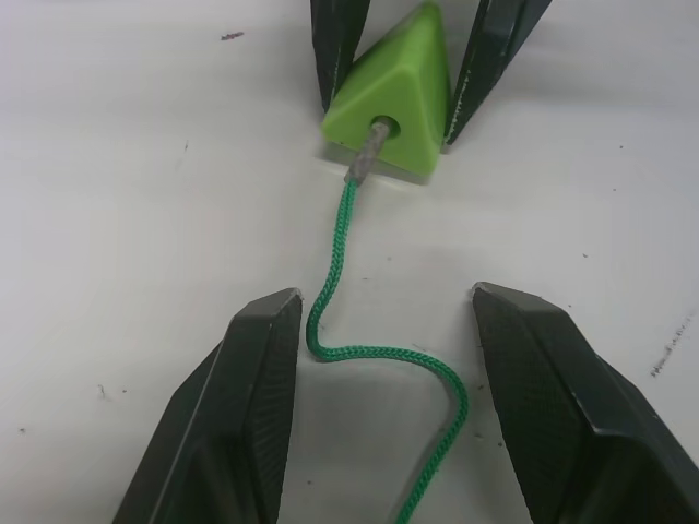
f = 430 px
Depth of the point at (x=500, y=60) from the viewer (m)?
Roughly 0.101 m.
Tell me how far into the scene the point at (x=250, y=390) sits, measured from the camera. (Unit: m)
Roughly 0.061 m.
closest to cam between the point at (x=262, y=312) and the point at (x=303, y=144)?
The point at (x=262, y=312).
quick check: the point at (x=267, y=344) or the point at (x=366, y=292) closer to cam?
The point at (x=267, y=344).
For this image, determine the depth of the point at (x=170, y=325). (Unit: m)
Roughly 0.101 m.
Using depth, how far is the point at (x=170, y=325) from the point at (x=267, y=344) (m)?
Roughly 0.043 m.
